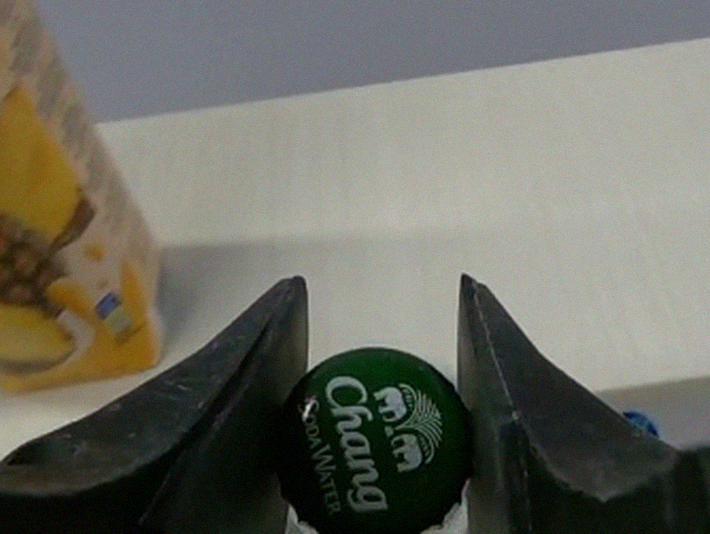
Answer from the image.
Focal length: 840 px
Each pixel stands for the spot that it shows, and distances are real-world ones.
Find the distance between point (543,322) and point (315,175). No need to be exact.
5 inches
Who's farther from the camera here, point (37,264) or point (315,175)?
point (315,175)
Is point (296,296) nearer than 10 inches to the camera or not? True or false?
true
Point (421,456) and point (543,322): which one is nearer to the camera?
point (421,456)
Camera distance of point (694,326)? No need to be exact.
13 inches
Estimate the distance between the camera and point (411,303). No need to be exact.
14 inches
